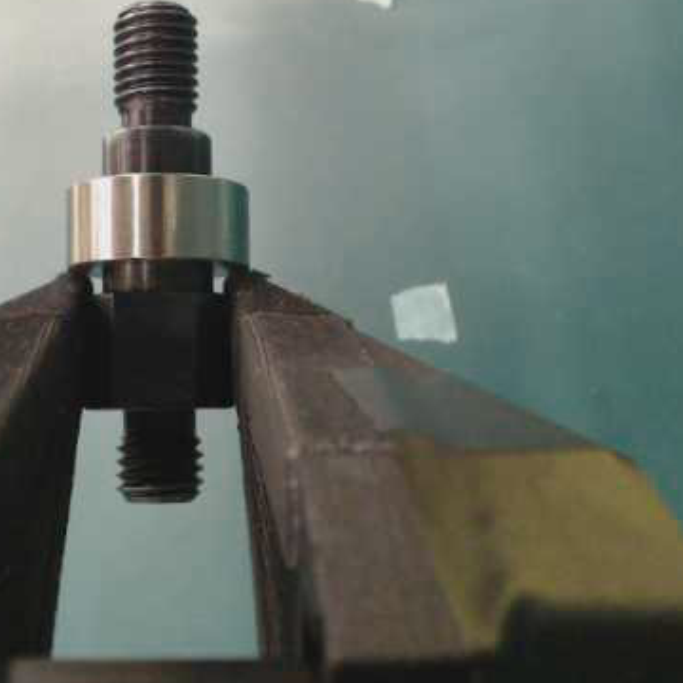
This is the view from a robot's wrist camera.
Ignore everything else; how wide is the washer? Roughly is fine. 1 centimeter
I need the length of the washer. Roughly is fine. 2 centimeters
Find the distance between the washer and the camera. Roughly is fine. 16 centimeters
